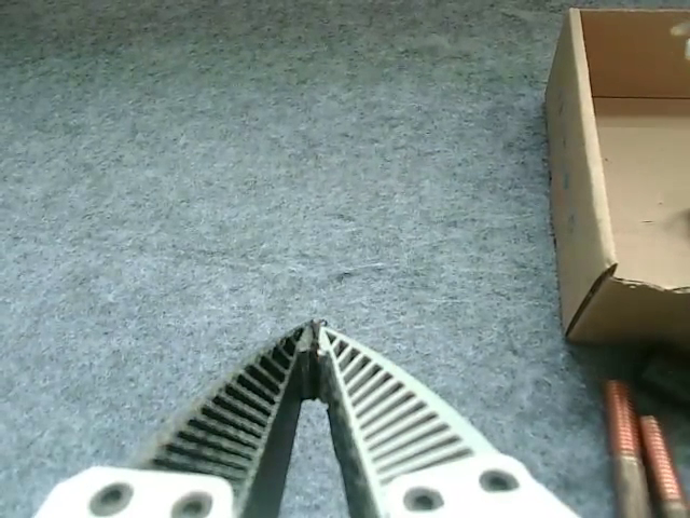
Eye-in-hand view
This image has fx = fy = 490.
[request] For this photo, is point x=111, y=350 or the box at x=582, y=216 closer to the camera?
[reply] It's the box at x=582, y=216.
[request] Is point x=312, y=273 less than 100 mm out from the lens?
[reply] No.
[request] Which is at a greater distance from the camera, point x=570, y=447 or point x=436, y=248?
[reply] My answer is point x=436, y=248.
[request] Guess how far point x=26, y=63 is from the lens. Answer in millimeters.
[reply] 384 mm, roughly.
